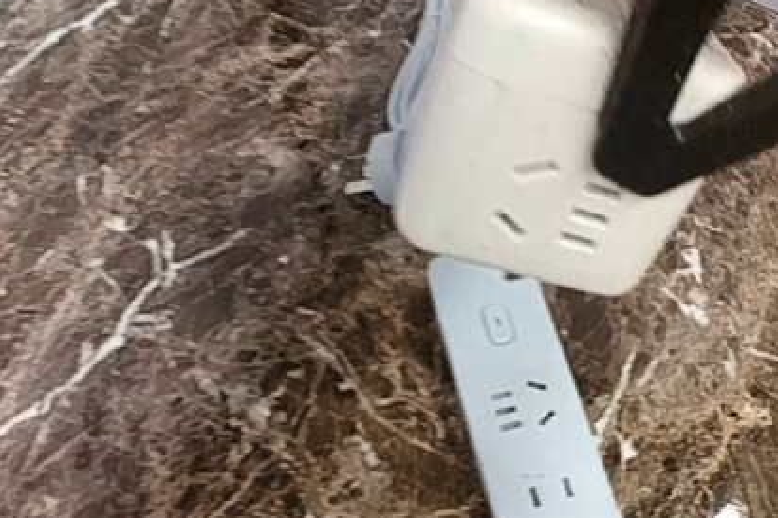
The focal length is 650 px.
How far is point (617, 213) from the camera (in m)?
0.123
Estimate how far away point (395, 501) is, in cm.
24.7
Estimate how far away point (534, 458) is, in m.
0.232
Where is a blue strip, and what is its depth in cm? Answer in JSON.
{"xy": [541, 492], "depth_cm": 22.5}
